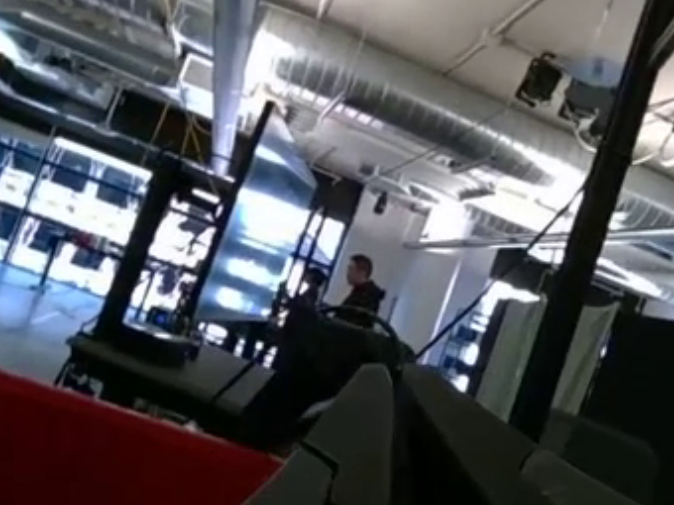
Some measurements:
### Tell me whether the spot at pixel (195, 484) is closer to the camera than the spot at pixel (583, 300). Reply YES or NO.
YES

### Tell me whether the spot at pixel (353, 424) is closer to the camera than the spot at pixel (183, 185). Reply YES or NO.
YES

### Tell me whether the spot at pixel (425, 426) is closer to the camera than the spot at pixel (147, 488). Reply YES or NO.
YES

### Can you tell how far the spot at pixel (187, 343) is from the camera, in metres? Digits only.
1.336

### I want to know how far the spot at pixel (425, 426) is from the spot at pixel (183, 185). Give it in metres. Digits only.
1.303

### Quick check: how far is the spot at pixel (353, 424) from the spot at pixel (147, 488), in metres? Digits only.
0.602

